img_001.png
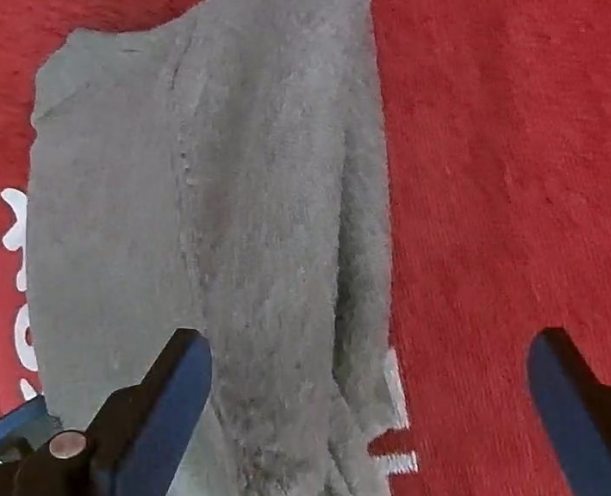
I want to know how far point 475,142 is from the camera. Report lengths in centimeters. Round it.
14 centimeters

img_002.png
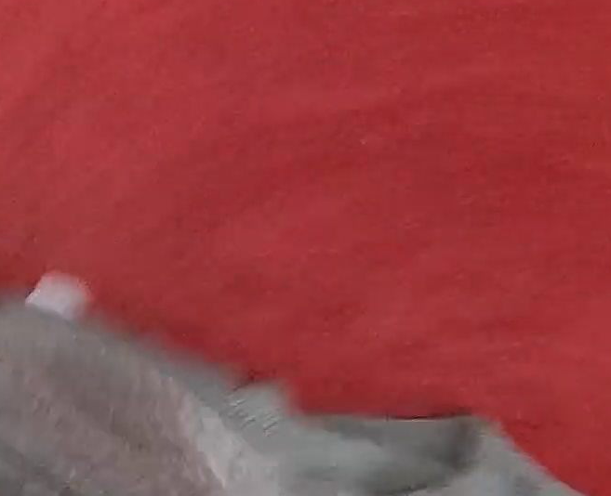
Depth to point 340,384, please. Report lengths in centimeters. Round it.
24 centimeters

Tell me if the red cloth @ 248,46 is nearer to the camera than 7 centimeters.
no

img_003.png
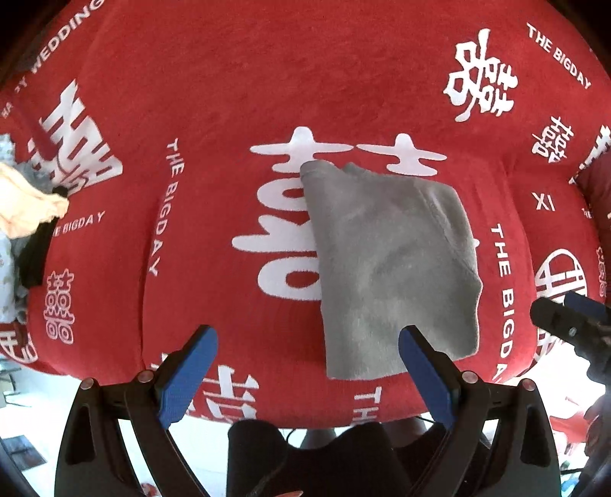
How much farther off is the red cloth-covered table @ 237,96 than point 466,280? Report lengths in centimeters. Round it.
5 centimeters

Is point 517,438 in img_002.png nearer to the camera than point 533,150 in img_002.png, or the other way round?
point 533,150 in img_002.png

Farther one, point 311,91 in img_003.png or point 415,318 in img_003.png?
point 311,91 in img_003.png

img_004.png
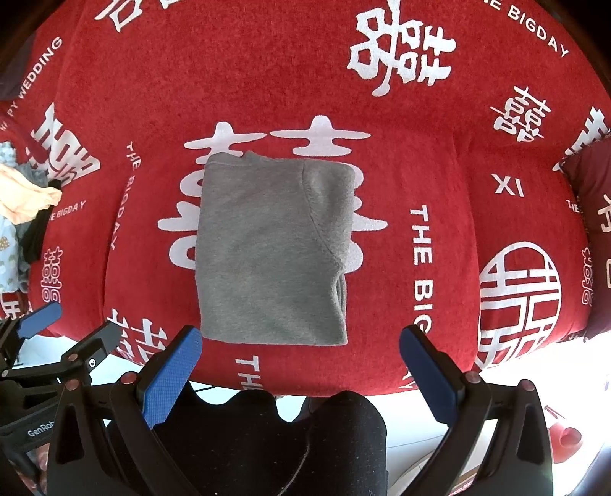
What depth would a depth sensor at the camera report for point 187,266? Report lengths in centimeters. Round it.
36 centimeters

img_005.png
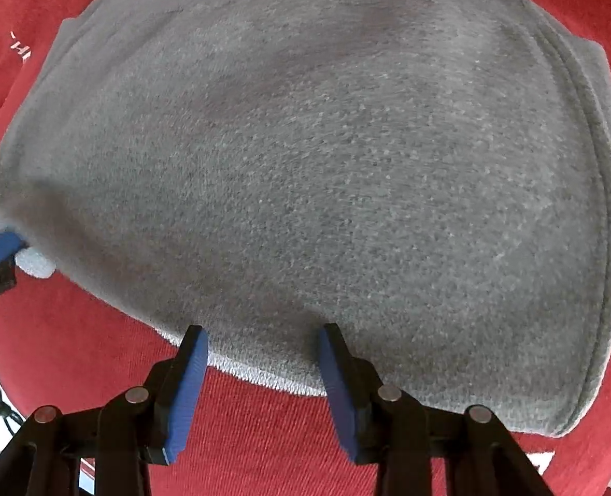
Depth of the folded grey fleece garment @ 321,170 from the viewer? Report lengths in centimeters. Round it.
11 centimeters

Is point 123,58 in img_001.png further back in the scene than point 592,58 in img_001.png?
yes

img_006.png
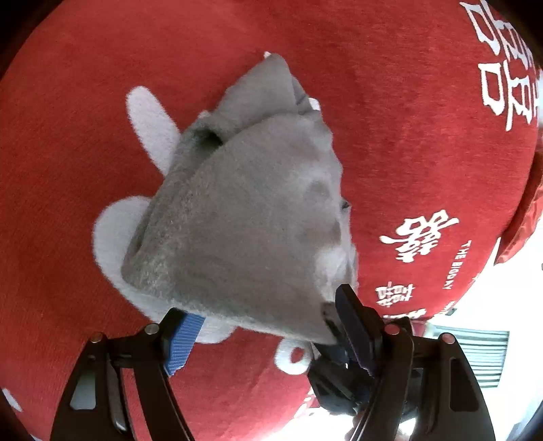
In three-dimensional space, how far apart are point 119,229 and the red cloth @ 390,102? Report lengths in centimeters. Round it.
30 centimeters

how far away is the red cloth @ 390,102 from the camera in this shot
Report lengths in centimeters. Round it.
20 centimeters

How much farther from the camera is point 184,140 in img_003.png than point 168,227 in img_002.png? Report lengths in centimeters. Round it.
14 centimeters

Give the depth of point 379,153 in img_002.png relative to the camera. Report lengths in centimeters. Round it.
18 centimeters

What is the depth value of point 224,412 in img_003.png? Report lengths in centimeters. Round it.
30 centimeters

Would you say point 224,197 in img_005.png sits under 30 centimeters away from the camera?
yes

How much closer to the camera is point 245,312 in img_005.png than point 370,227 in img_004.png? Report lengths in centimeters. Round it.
23 centimeters

